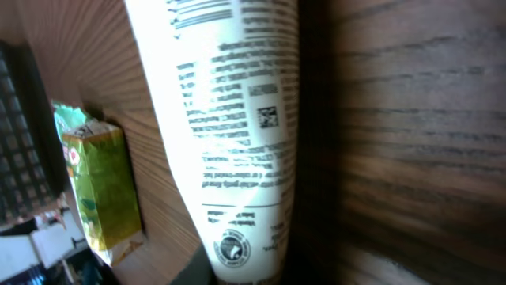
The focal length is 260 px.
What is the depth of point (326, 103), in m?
0.084
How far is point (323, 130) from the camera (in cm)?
8.8
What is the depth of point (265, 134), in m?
0.064
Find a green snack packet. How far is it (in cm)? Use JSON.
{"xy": [93, 142], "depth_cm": 21.6}
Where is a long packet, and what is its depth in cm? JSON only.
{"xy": [218, 46], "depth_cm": 6.0}
